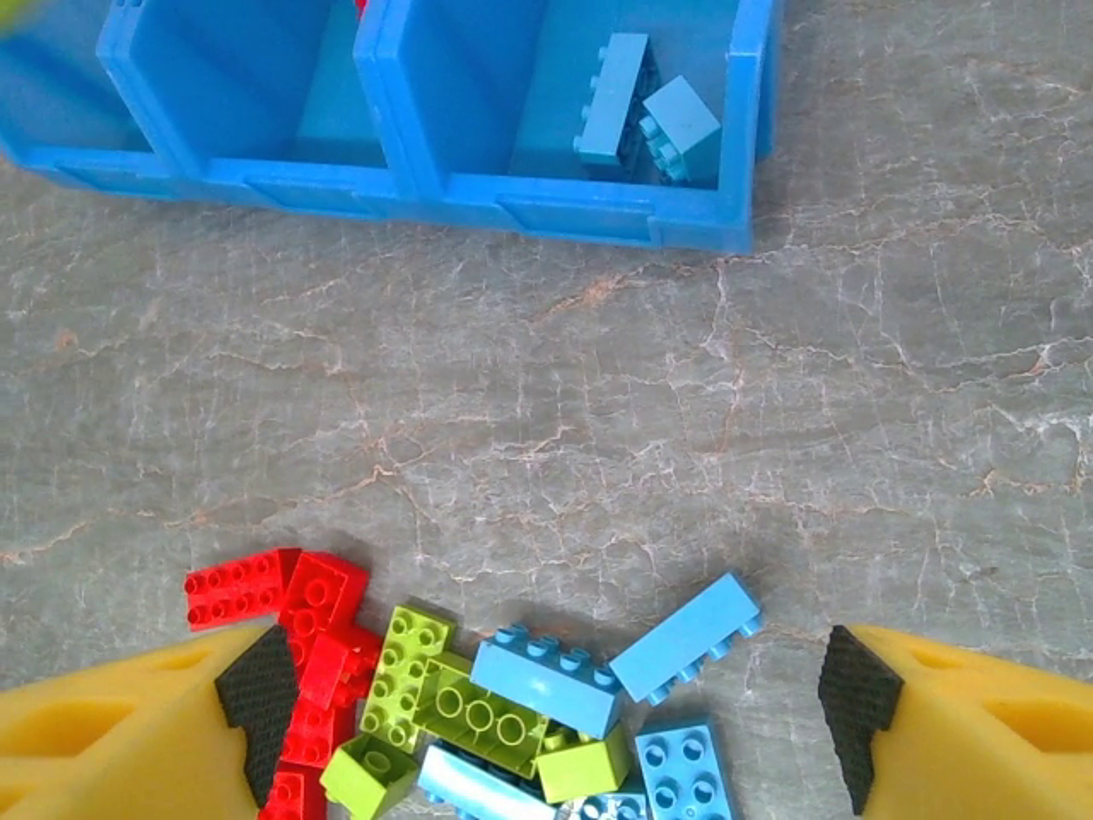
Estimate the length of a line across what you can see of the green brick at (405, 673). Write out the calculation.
Actual span ~ 6.3 cm
Edges: (384, 739), (426, 614)
Apparent span = sqrt((426 - 384)**2 + (739 - 614)**2) = 132 px
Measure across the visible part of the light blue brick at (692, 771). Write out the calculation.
Actual span ~ 3.3 cm
Edges: (646, 782), (723, 765)
Apparent span = sqrt((723 - 646)**2 + (782 - 765)**2) = 79 px
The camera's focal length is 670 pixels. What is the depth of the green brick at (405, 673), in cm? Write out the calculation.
Distance from the camera = focal length * actual span / apparent span = 670 * 6.3 / 132 = 32.0 cm
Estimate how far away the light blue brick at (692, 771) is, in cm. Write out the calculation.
Distance from the camera = focal length * actual span / apparent span = 670 * 3.3 / 79 = 28.0 cm
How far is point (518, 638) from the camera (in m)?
0.306
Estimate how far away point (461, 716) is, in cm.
31.1
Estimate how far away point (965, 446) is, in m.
0.278
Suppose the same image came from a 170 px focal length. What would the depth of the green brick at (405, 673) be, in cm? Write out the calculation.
Distance from the camera = focal length * actual span / apparent span = 170 * 6.3 / 132 = 8.1 cm
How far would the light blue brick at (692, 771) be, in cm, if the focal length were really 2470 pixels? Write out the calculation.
Distance from the camera = focal length * actual span / apparent span = 2470 * 3.3 / 79 = 103.2 cm
